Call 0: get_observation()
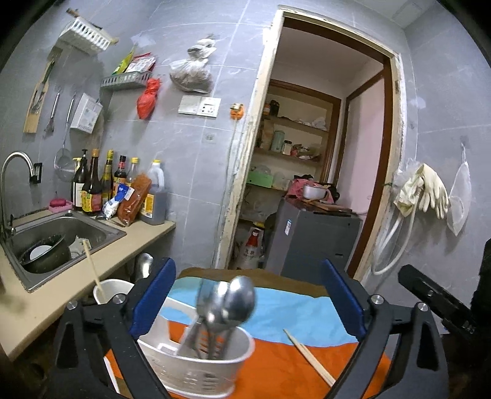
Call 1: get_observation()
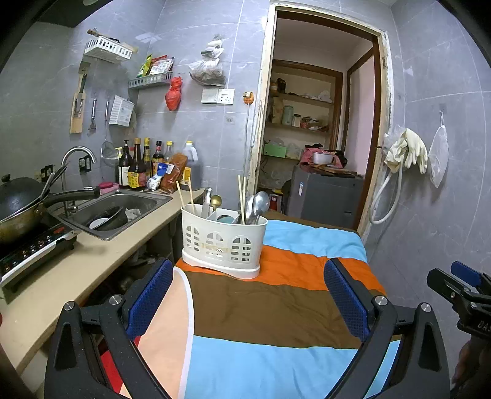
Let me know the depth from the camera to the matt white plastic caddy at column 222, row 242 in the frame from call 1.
Estimated at 36.8 centimeters.
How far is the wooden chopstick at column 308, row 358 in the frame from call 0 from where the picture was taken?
24.3 centimeters from the camera.
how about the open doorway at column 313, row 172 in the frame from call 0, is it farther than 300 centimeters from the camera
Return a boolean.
False
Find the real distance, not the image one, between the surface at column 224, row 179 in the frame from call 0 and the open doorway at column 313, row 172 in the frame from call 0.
Just about 155.6 centimeters.
